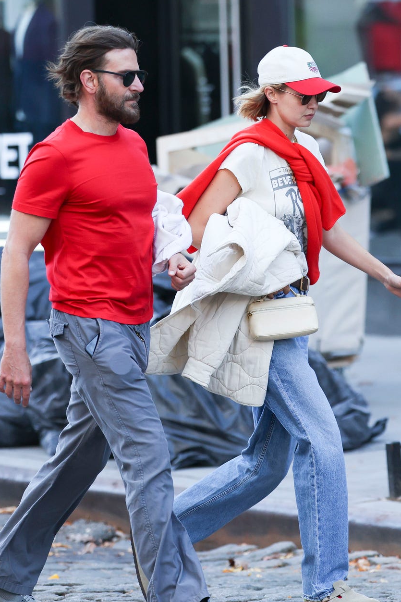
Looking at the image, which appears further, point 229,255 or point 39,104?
point 39,104

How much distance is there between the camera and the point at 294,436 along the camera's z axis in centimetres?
750

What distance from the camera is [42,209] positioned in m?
6.90

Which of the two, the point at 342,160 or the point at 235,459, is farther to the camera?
the point at 342,160

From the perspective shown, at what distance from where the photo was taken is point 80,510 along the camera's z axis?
11809 millimetres

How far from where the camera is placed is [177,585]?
6843 millimetres

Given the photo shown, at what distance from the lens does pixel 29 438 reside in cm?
1372

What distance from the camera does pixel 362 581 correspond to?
353 inches

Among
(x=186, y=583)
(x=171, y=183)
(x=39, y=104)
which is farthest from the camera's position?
(x=39, y=104)

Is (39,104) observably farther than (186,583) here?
Yes

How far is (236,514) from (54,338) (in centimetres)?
125

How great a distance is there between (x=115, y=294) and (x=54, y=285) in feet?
0.73

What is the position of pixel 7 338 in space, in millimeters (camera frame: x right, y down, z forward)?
(-592, 115, 7052)

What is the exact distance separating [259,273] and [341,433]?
20.0 feet

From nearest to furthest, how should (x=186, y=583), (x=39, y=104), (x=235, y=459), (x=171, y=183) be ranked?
(x=186, y=583)
(x=235, y=459)
(x=171, y=183)
(x=39, y=104)

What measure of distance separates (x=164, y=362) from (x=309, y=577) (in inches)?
34.7

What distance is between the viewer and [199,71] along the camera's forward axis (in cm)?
2411

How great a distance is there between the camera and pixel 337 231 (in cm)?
822

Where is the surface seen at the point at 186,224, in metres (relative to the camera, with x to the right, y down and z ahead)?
(-0.05, -0.25, 7.53)

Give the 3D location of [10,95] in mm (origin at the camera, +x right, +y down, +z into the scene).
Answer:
(-1843, -1997, 22292)

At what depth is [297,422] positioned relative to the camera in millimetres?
7446

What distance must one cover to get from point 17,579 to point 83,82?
5.45 feet

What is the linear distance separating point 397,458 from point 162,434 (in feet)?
11.9
